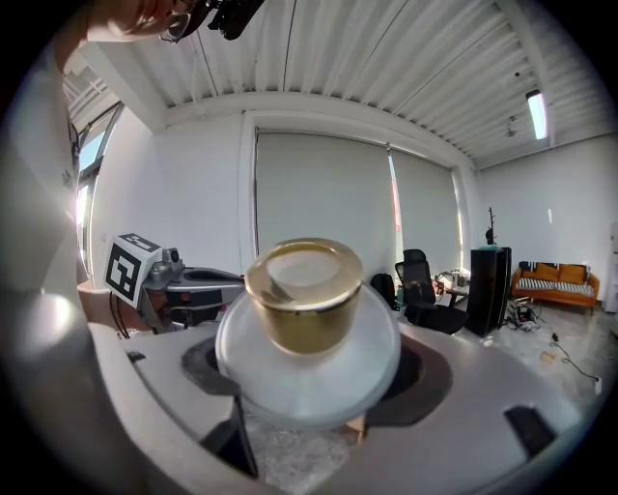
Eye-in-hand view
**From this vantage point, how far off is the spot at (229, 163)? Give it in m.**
Approx. 1.187 metres

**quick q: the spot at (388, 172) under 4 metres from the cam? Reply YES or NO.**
YES

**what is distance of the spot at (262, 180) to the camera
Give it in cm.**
Approx. 144.8 centimetres

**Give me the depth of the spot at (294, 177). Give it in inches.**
Approx. 59.8 inches

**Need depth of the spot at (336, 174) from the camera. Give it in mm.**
Approx. 1625 millimetres

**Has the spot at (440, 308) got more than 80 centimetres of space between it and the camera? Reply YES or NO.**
YES

